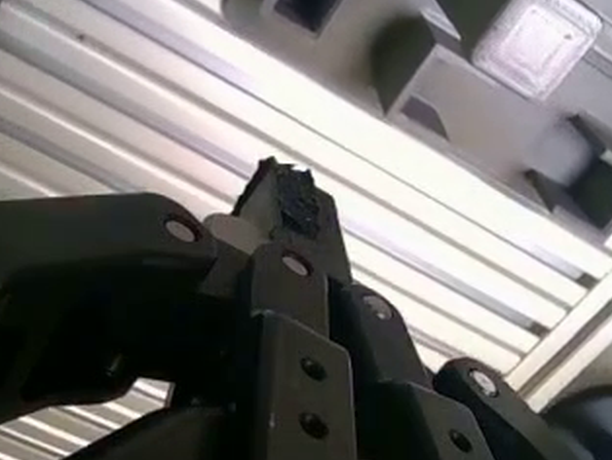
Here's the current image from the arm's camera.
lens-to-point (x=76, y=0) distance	341 mm.
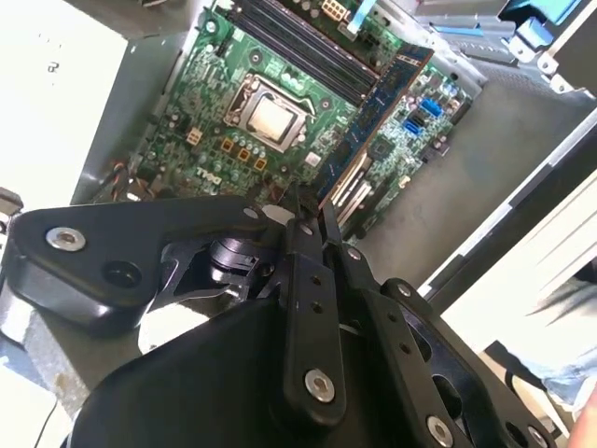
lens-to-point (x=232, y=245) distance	108 mm.
